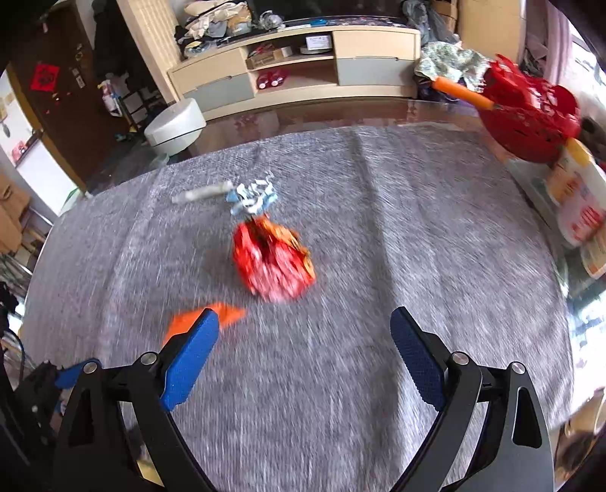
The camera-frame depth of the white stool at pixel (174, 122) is 90.7 centimeters.
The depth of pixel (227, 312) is 16.8 centimeters.
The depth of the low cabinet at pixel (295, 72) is 127.7 centimeters.
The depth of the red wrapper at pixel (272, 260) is 16.6 centimeters.
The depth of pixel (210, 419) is 13.4 centimeters.
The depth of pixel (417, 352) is 7.7 centimeters.
